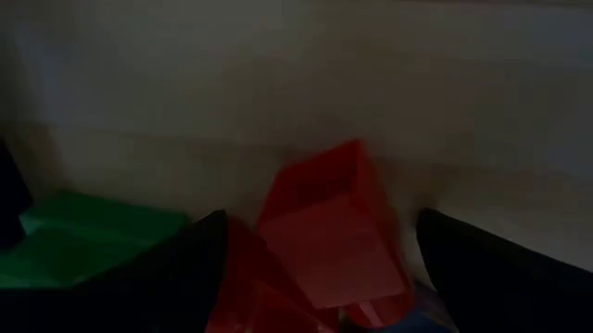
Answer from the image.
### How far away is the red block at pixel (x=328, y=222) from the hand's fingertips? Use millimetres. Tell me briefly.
From the fingertips, the distance to the red block at pixel (x=328, y=222) comes to 30 millimetres.

